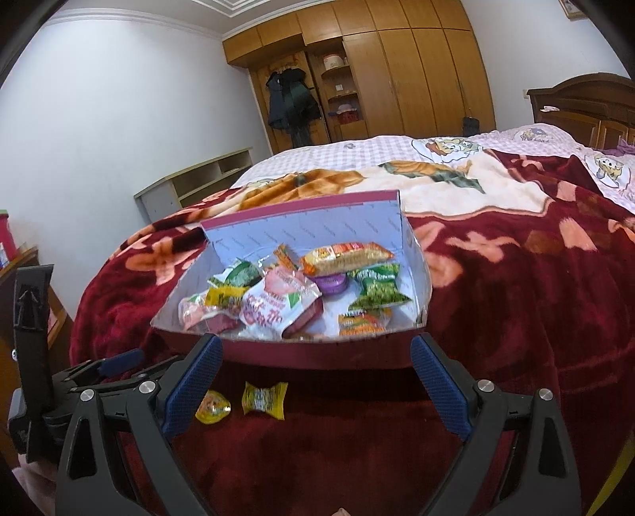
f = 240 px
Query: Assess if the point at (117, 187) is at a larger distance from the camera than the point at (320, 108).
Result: No.
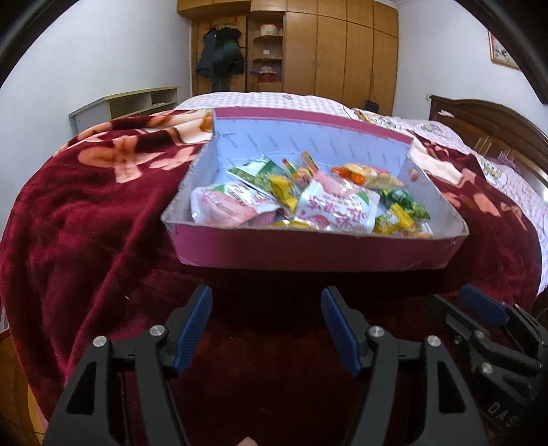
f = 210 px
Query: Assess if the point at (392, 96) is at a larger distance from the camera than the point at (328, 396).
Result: Yes.
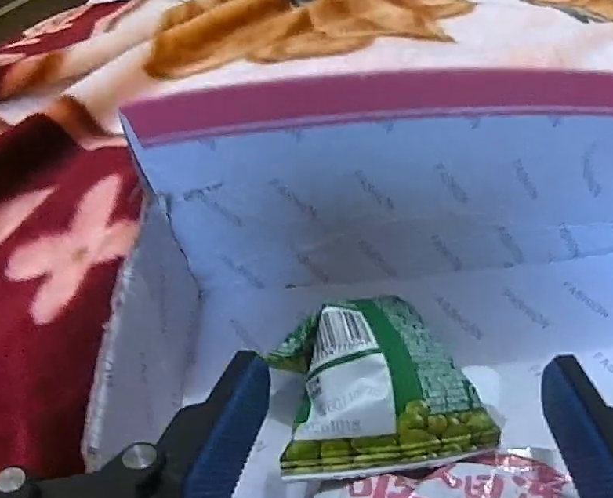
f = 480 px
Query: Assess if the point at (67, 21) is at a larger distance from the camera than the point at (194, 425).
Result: Yes.
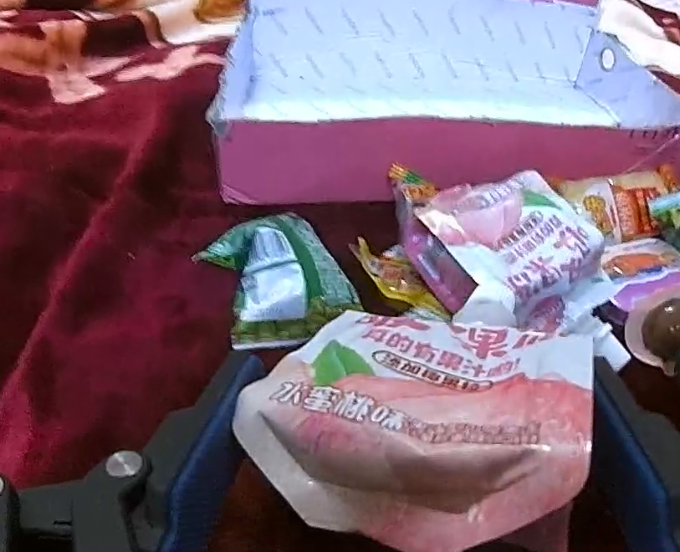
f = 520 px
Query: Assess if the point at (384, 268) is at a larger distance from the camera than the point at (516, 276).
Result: Yes.
